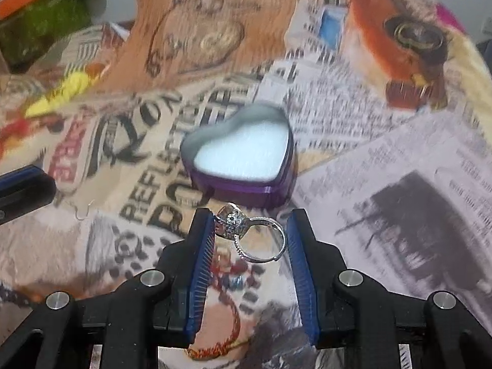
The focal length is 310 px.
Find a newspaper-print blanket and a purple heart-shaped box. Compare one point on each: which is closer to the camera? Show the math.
Newspaper-print blanket: pixel (387, 96), depth ≈ 33.1 cm
Purple heart-shaped box: pixel (240, 160), depth ≈ 25.9 cm
Depths: 25.9 < 33.1
Closer: purple heart-shaped box
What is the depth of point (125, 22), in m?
0.982
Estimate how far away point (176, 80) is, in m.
0.570
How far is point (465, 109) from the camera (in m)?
0.433
